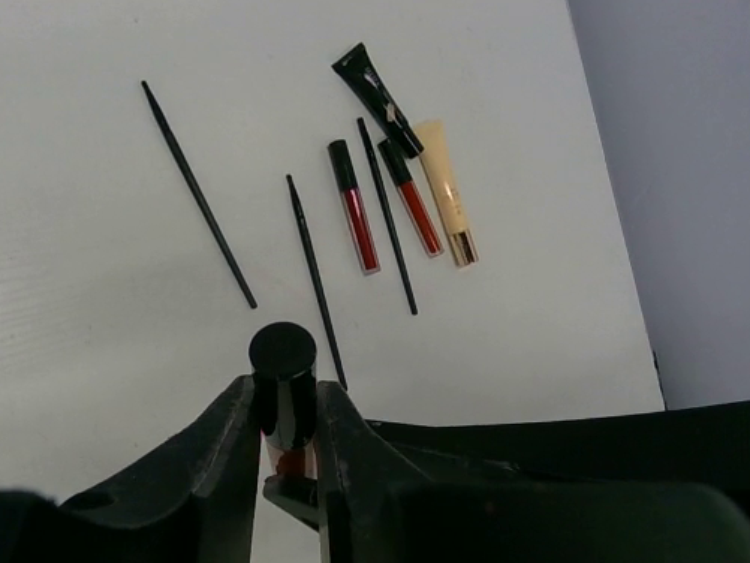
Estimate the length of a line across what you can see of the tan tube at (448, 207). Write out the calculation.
Actual size ≈ 12.5 cm
Opposite edges: (426, 121), (464, 265)
Size in the image = √((464 − 426)² + (265 − 121)²) = 149 px
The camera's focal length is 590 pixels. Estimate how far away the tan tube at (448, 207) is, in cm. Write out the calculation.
Depth = focal length × actual size ÷ size in the image = 590 × 12.5 ÷ 149 = 49.5 cm
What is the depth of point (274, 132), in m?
0.418
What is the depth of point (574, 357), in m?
0.584
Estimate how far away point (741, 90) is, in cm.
58.7
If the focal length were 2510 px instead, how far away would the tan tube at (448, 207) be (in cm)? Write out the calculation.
Depth = focal length × actual size ÷ size in the image = 2510 × 12.5 ÷ 149 = 210.6 cm
